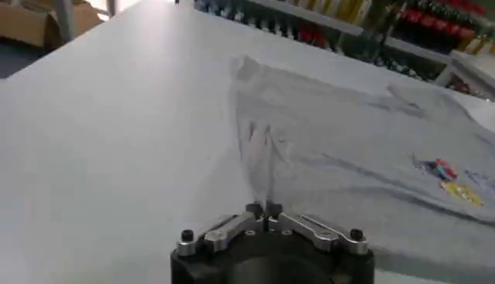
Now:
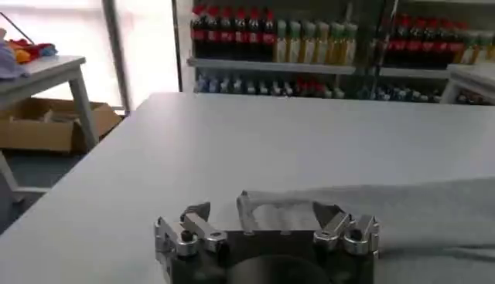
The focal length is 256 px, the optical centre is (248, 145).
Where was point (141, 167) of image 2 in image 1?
[123, 71]
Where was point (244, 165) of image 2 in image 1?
[230, 94]
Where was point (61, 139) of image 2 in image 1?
[32, 30]
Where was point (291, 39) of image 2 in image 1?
out of view
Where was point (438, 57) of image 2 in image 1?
[446, 39]
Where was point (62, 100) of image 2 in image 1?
out of view
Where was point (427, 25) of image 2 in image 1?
[447, 3]
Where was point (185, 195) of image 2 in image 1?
[164, 108]
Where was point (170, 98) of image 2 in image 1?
[164, 8]
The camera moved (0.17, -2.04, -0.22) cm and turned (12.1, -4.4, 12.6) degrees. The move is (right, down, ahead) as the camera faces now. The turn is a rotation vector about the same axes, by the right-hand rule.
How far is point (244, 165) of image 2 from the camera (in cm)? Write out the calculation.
Same point in image 1: (230, 94)
Lens distortion: small
Without the rotation = (230, 94) rotated by (-12.1, 4.4, -12.6) degrees = (245, 151)
Disparity in y = 151 - 165 = -14 px
Pixels from centre = 151 - 145 = 6 px
Depth = (focal length * move down - pixels from centre * move ahead) / disparity = (256 * (-2.04) - 6 * (-0.22)) / (-14) = (-522.24 - (-1.32)) / (-14) = -520.92 / (-14) = 37.2 cm
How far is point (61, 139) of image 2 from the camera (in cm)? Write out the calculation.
Same point in image 1: (32, 30)
Lens distortion: small
Without the rotation = (32, 30) rotated by (-12.1, 4.4, -12.6) degrees = (61, 136)
Disparity in y = 136 - 139 = -3 px, too small to triangulate
Depth by eye ≈ 165.7 cm
